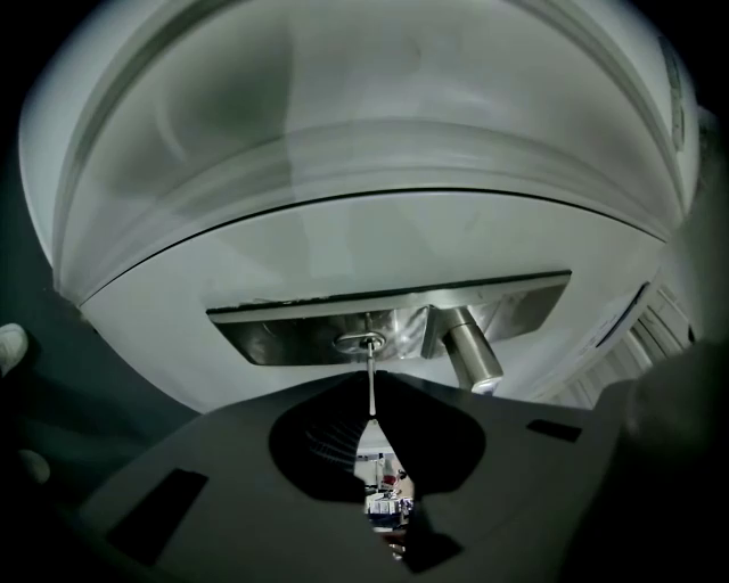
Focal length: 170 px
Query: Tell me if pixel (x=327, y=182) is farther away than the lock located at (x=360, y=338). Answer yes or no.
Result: No.
